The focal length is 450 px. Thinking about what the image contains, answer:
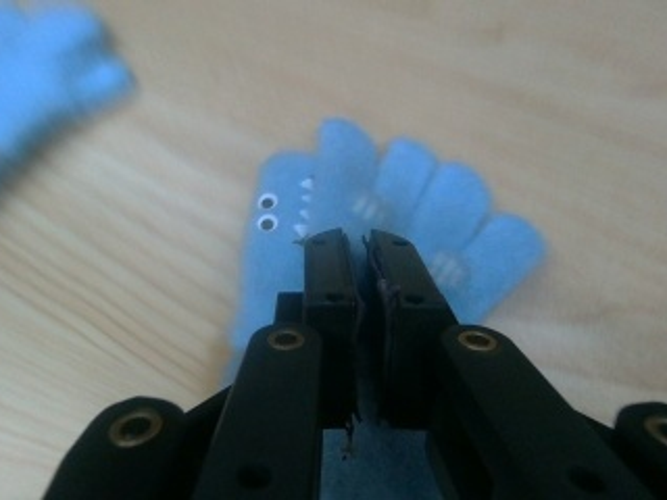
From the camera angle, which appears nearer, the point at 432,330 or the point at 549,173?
the point at 432,330

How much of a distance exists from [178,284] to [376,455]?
81 millimetres

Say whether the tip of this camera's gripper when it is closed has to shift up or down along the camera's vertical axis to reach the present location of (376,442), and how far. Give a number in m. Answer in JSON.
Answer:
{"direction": "down", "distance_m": 0.030}

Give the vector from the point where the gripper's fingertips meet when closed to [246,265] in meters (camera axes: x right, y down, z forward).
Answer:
(-0.028, -0.002, 0.020)

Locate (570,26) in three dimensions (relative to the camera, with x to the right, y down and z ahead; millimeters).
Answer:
(101, -96, 198)

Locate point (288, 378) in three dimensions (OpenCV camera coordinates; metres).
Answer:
(-0.006, 0.018, 0.064)

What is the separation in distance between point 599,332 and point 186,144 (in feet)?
0.49

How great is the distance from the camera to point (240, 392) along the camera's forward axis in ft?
0.20

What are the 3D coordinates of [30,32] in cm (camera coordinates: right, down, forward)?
(-11.6, -8.4, 16.7)

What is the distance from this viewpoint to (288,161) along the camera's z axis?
150mm

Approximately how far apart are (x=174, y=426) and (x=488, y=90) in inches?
6.63

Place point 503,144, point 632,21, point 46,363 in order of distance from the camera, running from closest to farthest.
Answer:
point 46,363
point 503,144
point 632,21

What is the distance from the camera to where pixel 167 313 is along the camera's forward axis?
0.13 m

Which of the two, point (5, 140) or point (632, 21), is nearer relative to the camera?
point (5, 140)

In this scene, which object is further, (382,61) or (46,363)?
(382,61)

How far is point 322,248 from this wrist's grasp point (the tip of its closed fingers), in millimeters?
16

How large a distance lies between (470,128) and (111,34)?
146 millimetres

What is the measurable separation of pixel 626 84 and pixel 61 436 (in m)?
0.23

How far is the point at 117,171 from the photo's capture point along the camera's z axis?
0.15 m

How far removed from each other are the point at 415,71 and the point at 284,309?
13.1 cm

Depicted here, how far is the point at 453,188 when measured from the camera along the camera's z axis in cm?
14.8

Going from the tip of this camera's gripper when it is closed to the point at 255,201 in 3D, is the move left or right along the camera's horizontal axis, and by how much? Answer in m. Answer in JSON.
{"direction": "left", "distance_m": 0.029}

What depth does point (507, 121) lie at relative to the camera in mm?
173

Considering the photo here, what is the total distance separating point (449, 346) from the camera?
7.2cm

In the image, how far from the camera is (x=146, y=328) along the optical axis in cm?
13.1

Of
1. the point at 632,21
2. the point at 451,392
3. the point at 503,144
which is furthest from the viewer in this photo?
the point at 632,21

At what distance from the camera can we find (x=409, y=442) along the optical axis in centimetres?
8.7
